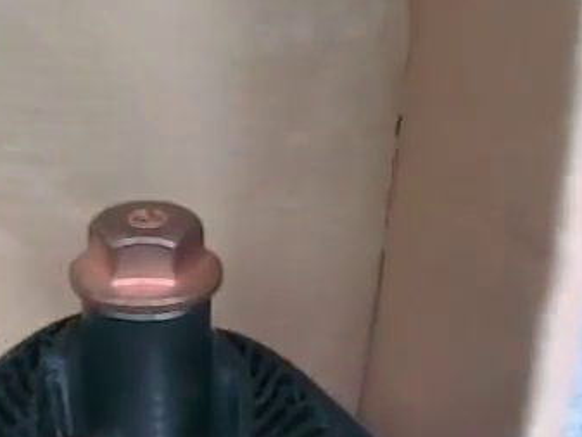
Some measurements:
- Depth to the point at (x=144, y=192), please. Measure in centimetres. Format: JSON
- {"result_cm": 15.6}
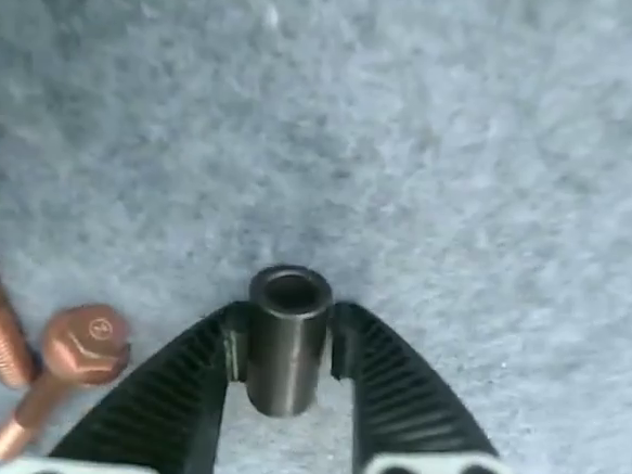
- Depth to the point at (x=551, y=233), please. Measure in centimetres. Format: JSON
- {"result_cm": 10.3}
